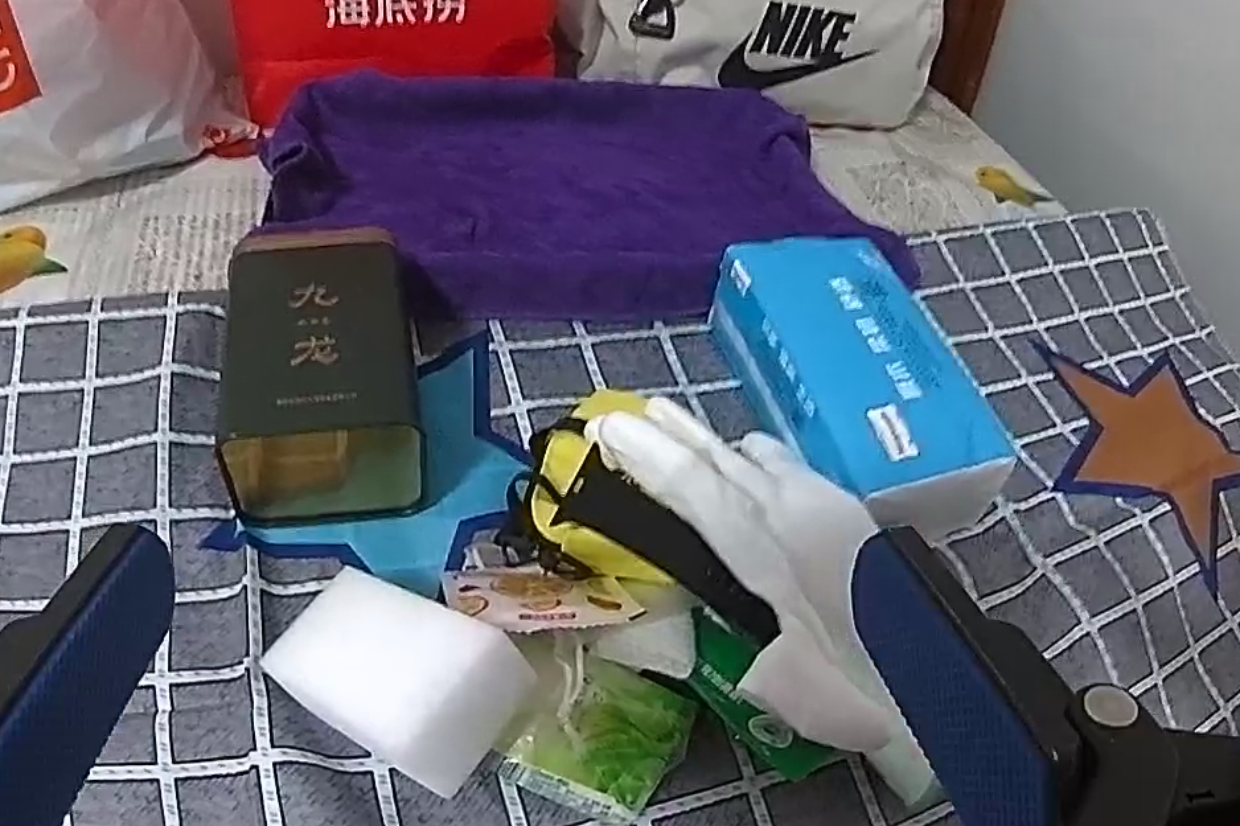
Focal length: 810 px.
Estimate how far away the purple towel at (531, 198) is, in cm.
48.0
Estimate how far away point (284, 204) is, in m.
0.445
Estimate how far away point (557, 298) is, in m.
0.419
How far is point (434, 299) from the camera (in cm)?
41.1
